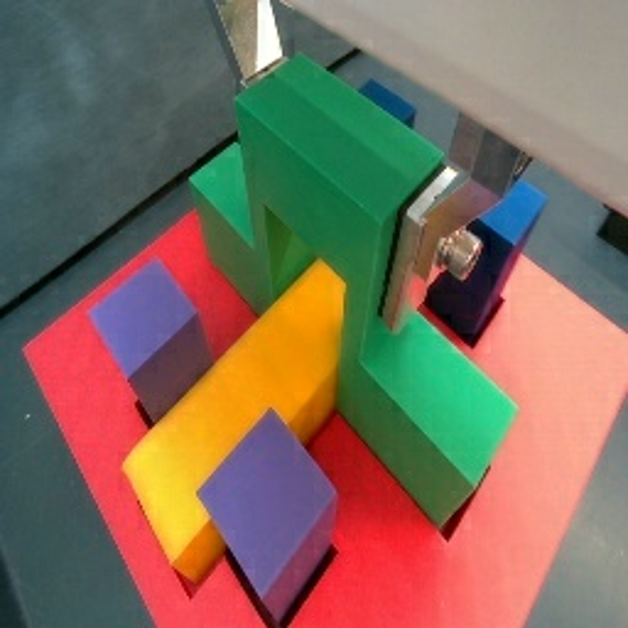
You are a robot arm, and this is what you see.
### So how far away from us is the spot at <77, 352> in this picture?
Depth: 19.8 centimeters.

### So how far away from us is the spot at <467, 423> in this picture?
Depth: 13.3 centimeters.

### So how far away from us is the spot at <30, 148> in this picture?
Depth: 27.4 centimeters.

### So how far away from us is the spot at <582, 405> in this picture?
Depth: 18.1 centimeters.

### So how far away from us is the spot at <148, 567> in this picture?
Depth: 15.2 centimeters.

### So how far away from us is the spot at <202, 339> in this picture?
Depth: 14.8 centimeters.

